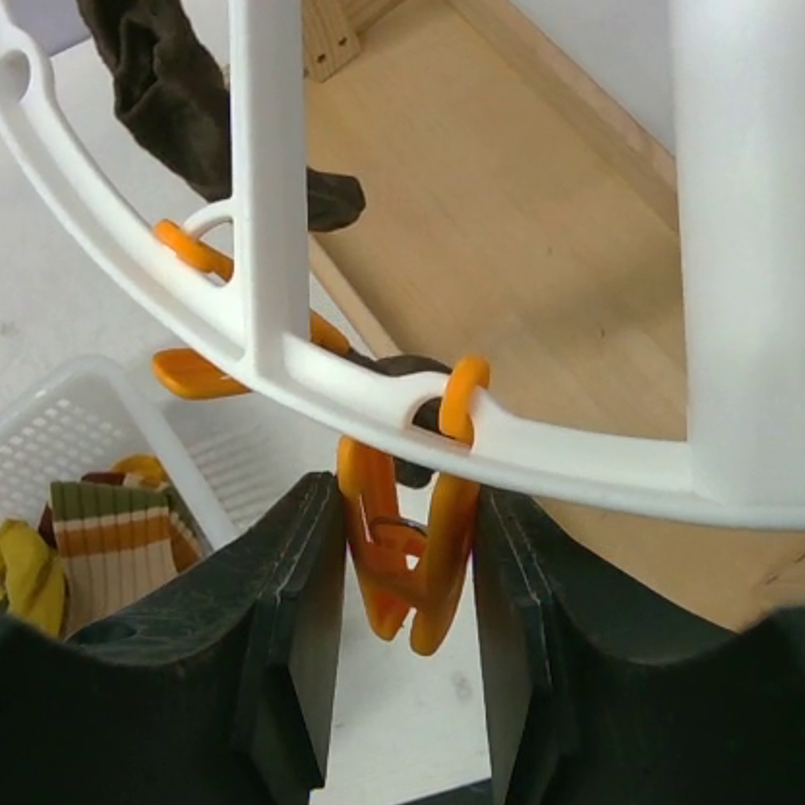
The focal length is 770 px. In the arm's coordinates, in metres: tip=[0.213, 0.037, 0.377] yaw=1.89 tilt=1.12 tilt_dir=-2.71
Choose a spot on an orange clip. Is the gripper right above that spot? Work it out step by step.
Orange clip: pixel (384, 538)
Spot straight below the gripper: (397, 482)
Offset right in the picture: about -0.001 m
Offset up in the picture: about -0.011 m
Picture right, in the arm's axes = (cos(yaw), sin(yaw)) = (cos(1.89), sin(1.89)) = (-0.314, 0.949)
Picture up, in the arm's axes = (-sin(yaw), cos(yaw)) = (-0.949, -0.314)
Move = offset right * picture right + offset up * picture up = -0.001 * (-0.314, 0.949) + (-0.011) * (-0.949, -0.314) = (0.011, 0.003) m
Target = tip + move = (0.213, 0.037) + (0.011, 0.003) = (0.224, 0.040) m
Length of the move = sqrt(0.011^2 + 0.003^2) = 0.011 m
Lined up (within 0.02 m)? 0.011 < 0.02, so yes
